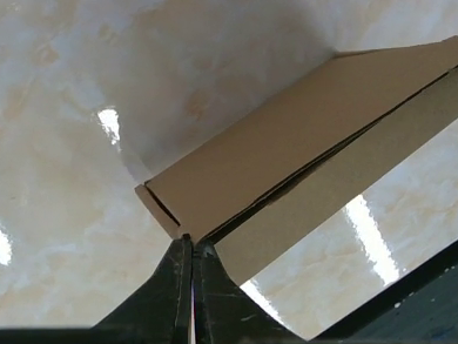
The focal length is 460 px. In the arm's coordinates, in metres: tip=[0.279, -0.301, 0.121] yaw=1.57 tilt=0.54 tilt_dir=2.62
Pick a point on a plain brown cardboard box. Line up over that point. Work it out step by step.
Plain brown cardboard box: pixel (274, 175)
Where the gripper would land: (175, 217)
Offset right in the picture ≈ 0.036 m
Offset up in the picture ≈ 0.015 m
Picture right, in the arm's axes = (cos(yaw), sin(yaw)) = (cos(1.57), sin(1.57)) = (0.001, 1.000)
Picture up, in the arm's axes = (-sin(yaw), cos(yaw)) = (-1.000, 0.001)
Move = offset right · picture right + offset up · picture up = 0.036 · (0.001, 1.000) + 0.015 · (-1.000, 0.001) = (-0.015, 0.036) m
Goal = tip + move = (0.279, -0.301) + (-0.015, 0.036) = (0.264, -0.265) m
Length of the move = √((-0.015)² + 0.036²) = 0.039 m
Lined up to begin with (within 0.02 m)? 0.039 ≥ 0.02, so no
